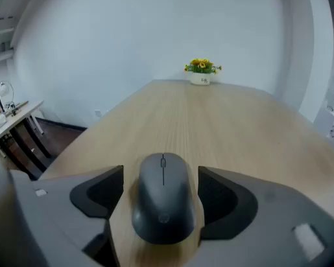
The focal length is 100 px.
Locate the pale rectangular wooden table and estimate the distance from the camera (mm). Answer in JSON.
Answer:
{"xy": [228, 118], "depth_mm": 260}

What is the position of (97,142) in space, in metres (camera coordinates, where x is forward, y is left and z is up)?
(0.181, 0.146, -0.022)

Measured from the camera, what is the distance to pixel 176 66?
64.7cm

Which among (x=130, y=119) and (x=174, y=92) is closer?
(x=130, y=119)

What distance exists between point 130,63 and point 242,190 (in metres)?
0.939

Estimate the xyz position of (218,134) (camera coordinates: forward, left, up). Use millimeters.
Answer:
(209, -115, -3)

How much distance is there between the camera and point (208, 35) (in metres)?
0.462

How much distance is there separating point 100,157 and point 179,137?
156 mm

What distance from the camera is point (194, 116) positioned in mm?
266

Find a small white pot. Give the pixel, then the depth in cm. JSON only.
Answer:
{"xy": [199, 78], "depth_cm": 53.2}

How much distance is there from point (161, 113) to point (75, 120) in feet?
5.687

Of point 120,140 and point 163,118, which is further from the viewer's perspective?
point 163,118

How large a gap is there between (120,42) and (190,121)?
2.903 ft

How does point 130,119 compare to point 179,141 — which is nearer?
point 179,141

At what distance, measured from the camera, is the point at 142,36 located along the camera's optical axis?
51.6cm

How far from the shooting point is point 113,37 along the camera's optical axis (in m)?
0.519

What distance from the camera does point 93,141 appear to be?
0.183 m

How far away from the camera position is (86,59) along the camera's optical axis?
0.636m

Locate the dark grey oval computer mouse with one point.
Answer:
(164,205)

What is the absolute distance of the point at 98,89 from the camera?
2.766ft
